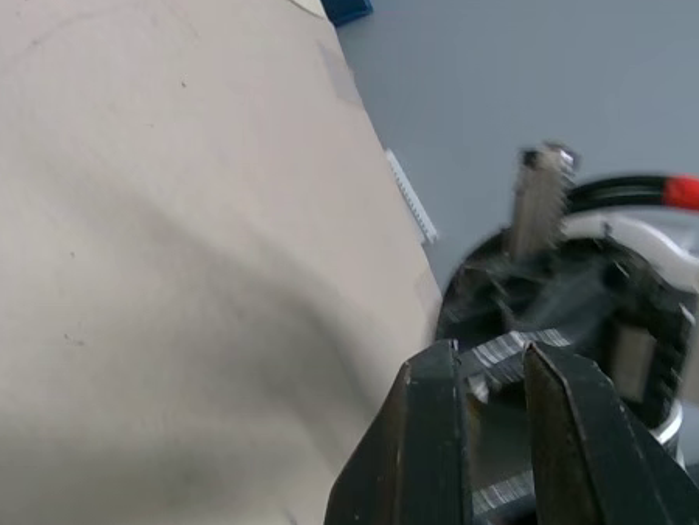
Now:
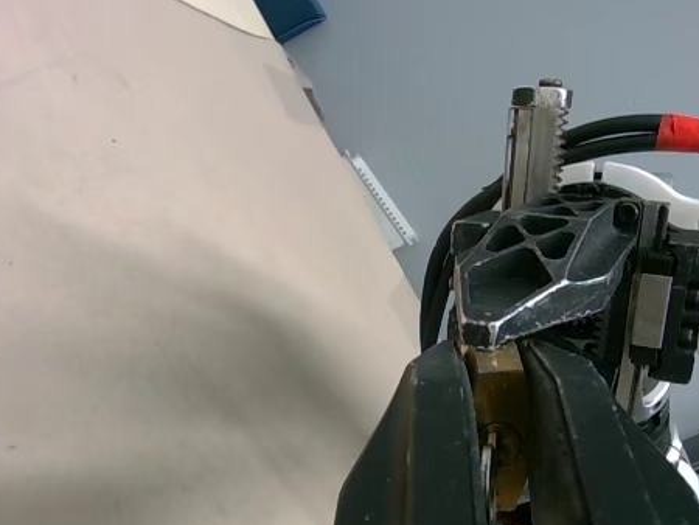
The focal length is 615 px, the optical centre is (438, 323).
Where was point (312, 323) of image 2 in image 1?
[345, 292]
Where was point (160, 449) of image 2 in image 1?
[204, 376]
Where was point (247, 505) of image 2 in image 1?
[276, 446]
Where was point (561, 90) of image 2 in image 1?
moved
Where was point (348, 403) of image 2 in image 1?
[371, 372]
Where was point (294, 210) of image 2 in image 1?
[335, 183]
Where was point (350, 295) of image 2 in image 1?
[379, 274]
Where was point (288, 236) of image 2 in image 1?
[328, 206]
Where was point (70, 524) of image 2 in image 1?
[123, 425]
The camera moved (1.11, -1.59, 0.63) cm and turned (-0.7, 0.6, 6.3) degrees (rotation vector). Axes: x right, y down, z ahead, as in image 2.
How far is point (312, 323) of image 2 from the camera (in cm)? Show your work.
Match in image 1: (345, 292)
Lens distortion: small
With the camera's turn undone = (345, 292) rotated by (0.7, -0.6, -6.3) degrees = (335, 295)
Disparity in y = 295 − 323 = -28 px
Pixels from centre = 295 − 323 = -28 px
Depth = (focal length × move down − pixels from centre × move ahead) / disparity = (615 × (-1.59) − (-28) × 0.63) / (-28) = (-977.85 − (-17.64)) / (-28) = -960.21 / (-28) = 34.3 cm
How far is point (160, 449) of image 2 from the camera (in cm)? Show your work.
Match in image 1: (204, 376)
Lens distortion: small
With the camera's turn undone = (204, 376) rotated by (0.7, -0.6, -6.3) degrees = (204, 394)
Disparity in y = 394 − 449 = -55 px
Pixels from centre = 394 − 323 = 71 px
Depth = (focal length × move down − pixels from centre × move ahead) / disparity = (615 × (-1.59) − 71 × 0.63) / (-55) = (-977.85 − 44.73) / (-55) = -1022.58 / (-55) = 18.6 cm
